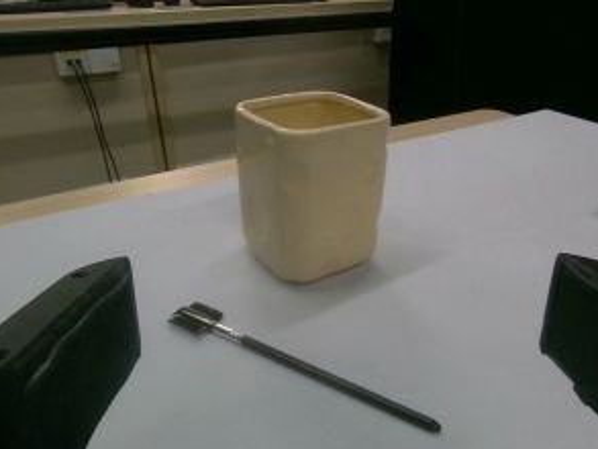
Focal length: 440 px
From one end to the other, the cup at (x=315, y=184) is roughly 5.3in.
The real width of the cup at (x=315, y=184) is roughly 3.7in.
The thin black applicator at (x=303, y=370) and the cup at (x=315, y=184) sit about 4.1in from each other.
